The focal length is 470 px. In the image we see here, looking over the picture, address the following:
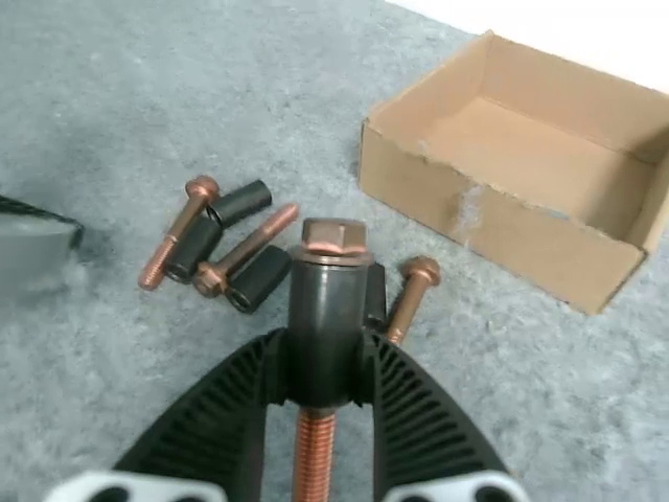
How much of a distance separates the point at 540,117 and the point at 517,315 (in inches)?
6.79

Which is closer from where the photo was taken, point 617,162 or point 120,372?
point 120,372

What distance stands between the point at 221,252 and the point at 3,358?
0.352ft

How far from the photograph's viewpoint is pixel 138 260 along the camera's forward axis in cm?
25.0

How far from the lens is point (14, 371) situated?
207mm

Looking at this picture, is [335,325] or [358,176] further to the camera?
[358,176]

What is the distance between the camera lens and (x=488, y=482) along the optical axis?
0.244 ft

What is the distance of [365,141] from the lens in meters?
0.261

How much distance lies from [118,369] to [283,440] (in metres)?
0.081

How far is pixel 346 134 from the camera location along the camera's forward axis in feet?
1.085

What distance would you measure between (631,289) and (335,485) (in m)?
0.185

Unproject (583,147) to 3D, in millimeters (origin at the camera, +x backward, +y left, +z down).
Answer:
(-329, -164, -72)

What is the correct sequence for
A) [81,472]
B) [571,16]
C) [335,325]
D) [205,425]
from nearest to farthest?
[205,425], [335,325], [81,472], [571,16]

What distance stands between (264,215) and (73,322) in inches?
4.35

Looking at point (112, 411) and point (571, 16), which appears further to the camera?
point (571, 16)

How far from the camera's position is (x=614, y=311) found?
0.796 feet

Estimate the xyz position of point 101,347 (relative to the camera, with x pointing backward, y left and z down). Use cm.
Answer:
(-21.6, 11.2, 4.4)

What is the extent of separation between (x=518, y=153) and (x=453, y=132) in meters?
0.047

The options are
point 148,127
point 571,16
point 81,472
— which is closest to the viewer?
point 81,472

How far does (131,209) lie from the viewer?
0.273 metres

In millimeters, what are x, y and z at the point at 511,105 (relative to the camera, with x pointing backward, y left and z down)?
(-350, -121, -108)

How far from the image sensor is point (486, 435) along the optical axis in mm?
198

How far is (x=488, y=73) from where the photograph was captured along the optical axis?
1.141 feet
